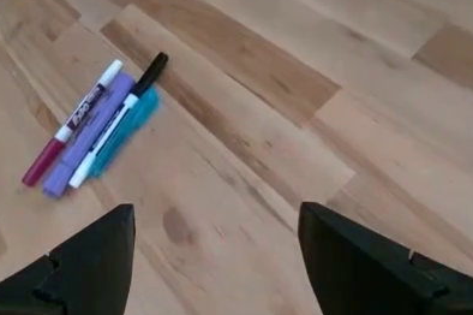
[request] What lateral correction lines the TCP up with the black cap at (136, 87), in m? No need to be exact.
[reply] Around 0.05 metres left.
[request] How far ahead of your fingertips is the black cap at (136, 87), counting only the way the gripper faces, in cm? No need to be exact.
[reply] 23 centimetres along the approach axis.
